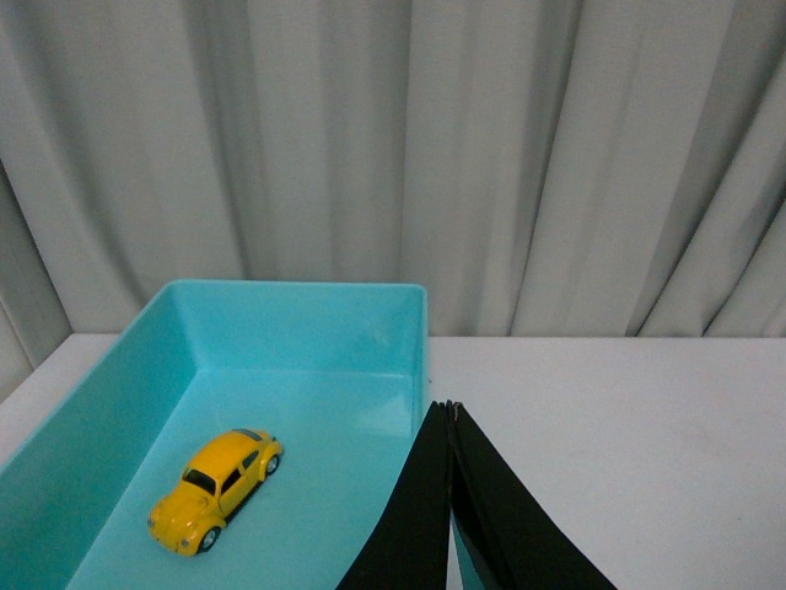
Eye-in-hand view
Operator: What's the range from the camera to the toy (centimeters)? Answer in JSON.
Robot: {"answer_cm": 35.6}
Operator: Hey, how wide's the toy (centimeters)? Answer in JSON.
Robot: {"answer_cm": 4.7}
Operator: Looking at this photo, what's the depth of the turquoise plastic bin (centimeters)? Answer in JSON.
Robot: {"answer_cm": 48.8}
